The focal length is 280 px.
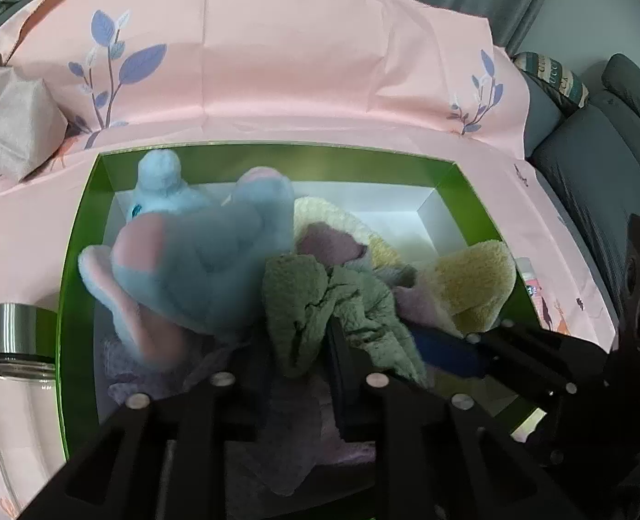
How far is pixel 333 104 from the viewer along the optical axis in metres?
0.353

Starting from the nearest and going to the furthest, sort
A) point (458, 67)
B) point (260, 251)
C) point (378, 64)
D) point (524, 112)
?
point (260, 251) < point (378, 64) < point (458, 67) < point (524, 112)

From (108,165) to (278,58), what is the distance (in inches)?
9.71

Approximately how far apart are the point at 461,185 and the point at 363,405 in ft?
0.665

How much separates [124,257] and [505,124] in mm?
682

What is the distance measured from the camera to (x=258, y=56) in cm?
25.8

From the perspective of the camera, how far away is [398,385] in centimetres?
7.6

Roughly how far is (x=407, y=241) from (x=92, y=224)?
0.240m

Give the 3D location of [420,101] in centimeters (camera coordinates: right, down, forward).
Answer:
(16.6, -25.3, 38.2)

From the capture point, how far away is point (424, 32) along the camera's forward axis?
31.6cm

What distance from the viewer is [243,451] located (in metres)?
0.089

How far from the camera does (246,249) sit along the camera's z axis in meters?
0.113

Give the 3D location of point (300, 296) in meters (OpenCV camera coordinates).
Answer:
(-0.008, 0.015, 0.114)

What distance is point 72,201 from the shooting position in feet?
0.530

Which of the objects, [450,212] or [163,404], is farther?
[450,212]

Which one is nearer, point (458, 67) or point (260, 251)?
point (260, 251)

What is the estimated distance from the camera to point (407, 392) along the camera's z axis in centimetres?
7.2

